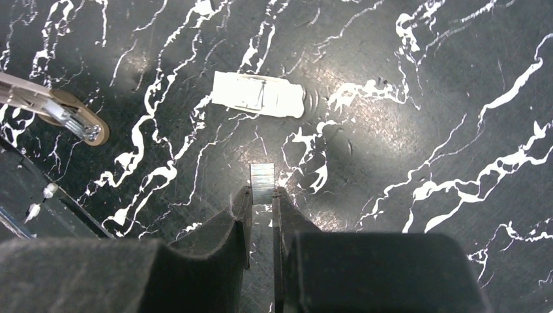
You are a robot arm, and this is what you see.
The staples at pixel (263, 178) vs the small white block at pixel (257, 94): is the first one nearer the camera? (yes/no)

yes

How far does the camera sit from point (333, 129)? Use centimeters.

Roughly 24.8 centimeters.

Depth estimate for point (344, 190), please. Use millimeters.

It's roughly 252 millimeters from the lens.

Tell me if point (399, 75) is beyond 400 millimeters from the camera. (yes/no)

no

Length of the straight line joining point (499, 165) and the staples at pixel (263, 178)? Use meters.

Approximately 0.205 meters.

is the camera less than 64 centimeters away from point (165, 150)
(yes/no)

yes

